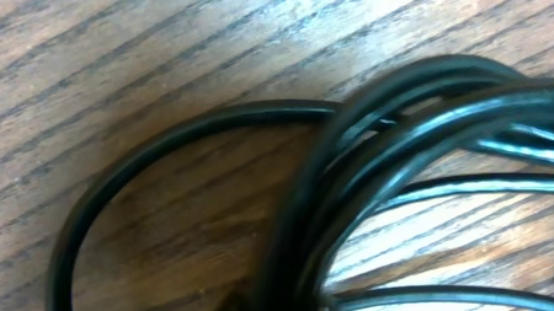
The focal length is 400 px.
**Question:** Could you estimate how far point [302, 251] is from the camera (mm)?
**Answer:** 90 mm

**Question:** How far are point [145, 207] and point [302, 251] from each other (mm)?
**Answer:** 37 mm

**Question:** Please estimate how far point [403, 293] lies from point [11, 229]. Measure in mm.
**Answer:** 94 mm

